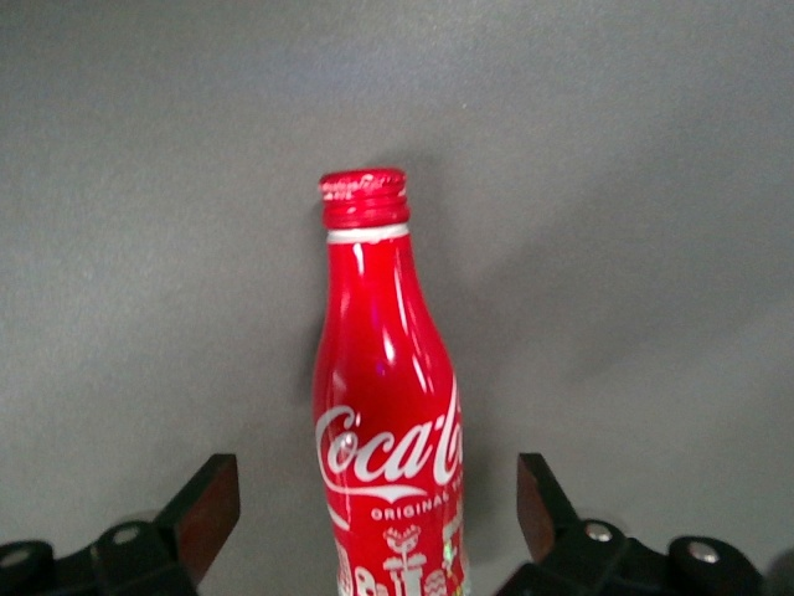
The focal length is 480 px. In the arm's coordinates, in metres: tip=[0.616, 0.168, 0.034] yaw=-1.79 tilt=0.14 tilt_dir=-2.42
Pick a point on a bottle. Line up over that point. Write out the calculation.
Bottle: pixel (387, 404)
Where the gripper would land: (372, 462)
Error right in the image ≈ 0.005 m
Error up in the image ≈ 0.023 m
Image right, in the arm's axes = (cos(yaw), sin(yaw)) = (cos(-1.79), sin(-1.79)) = (-0.217, -0.976)
Image up, in the arm's axes = (-sin(yaw), cos(yaw)) = (0.976, -0.217)
Move = error right * image right + error up * image up = 0.005 * (-0.217, -0.976) + 0.023 * (0.976, -0.217) = (0.021, -0.010) m
Target = tip + move = (0.616, 0.168) + (0.021, -0.010) = (0.637, 0.158) m
Length of the move = sqrt(0.021^2 + (-0.010)^2) = 0.023 m
Lined up to begin with (within 0.02 m)? 0.023 >= 0.02, so no
